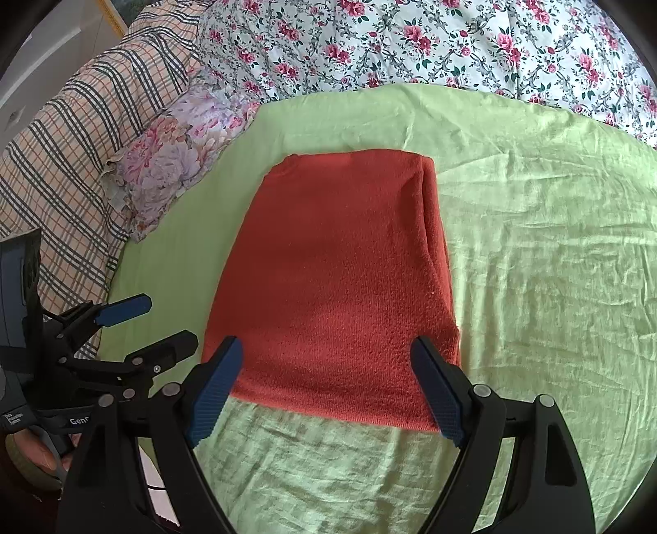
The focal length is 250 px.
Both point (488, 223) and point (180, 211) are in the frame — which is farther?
point (180, 211)

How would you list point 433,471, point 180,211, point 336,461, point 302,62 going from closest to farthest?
point 433,471 → point 336,461 → point 302,62 → point 180,211

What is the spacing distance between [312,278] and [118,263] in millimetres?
539

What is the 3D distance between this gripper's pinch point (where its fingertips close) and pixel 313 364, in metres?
0.062

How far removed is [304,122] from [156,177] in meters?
0.358

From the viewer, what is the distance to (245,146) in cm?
45.4

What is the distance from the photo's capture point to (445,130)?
0.867 feet

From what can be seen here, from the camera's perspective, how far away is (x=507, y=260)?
0.629ft

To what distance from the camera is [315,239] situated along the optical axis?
0.756 feet

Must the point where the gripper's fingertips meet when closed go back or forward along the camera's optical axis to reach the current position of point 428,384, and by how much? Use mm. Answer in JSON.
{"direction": "back", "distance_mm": 41}

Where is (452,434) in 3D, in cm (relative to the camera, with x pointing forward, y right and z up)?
(6.1, 4.1, -5.3)

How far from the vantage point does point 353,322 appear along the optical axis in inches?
7.20

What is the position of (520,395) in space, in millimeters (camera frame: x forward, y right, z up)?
(128, 143, -92)

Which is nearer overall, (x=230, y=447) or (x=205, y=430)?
(x=205, y=430)

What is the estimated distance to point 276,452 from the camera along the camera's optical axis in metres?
0.173

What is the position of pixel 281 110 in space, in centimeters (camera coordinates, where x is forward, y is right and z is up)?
(43.5, -9.1, 32.9)

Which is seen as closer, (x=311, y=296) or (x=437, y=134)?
(x=311, y=296)

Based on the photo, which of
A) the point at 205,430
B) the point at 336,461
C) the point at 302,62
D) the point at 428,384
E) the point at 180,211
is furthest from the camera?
the point at 180,211

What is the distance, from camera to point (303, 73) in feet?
1.234

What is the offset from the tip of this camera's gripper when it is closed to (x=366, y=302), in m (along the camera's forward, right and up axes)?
(0.056, 0.029, 0.013)

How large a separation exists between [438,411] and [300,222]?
0.209m

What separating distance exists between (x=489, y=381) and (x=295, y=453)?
16.6 cm

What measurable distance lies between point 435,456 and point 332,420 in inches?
3.49

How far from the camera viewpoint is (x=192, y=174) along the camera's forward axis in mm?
504

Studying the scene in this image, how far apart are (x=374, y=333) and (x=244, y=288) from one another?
13.1cm

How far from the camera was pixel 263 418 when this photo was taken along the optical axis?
0.194 meters

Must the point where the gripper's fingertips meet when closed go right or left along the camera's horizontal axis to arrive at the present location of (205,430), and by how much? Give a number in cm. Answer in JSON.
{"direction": "left", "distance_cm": 4.1}
